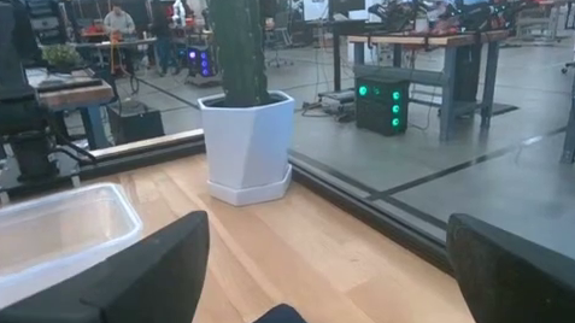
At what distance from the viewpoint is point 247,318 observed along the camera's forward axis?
0.351 meters

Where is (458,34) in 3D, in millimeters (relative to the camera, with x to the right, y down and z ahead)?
(1064, -789, 2441)

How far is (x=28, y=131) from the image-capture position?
586 millimetres

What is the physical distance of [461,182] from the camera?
7.209 feet

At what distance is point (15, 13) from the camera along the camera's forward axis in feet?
1.574

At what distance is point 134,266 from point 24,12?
0.550 meters

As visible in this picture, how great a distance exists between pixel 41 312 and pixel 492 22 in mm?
3081

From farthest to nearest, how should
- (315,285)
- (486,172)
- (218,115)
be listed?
(486,172), (218,115), (315,285)

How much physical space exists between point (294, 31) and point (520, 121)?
7.305 ft

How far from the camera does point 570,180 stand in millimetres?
2126

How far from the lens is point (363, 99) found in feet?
9.927

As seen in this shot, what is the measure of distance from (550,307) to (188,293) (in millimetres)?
74

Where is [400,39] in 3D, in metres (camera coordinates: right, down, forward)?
(0.720, -0.776, 2.505)

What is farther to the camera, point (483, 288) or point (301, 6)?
point (301, 6)

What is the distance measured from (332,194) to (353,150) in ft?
7.554

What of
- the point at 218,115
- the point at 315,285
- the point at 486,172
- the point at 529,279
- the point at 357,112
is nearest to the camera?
the point at 529,279

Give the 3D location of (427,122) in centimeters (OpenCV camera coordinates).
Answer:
(114.5, -31.9, 320.6)

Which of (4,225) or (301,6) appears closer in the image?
(4,225)

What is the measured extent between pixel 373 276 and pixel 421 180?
1992 mm

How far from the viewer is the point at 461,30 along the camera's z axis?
2545 millimetres

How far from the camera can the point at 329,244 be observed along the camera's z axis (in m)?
0.451

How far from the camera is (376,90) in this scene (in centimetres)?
290.9

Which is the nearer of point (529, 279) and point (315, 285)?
point (529, 279)
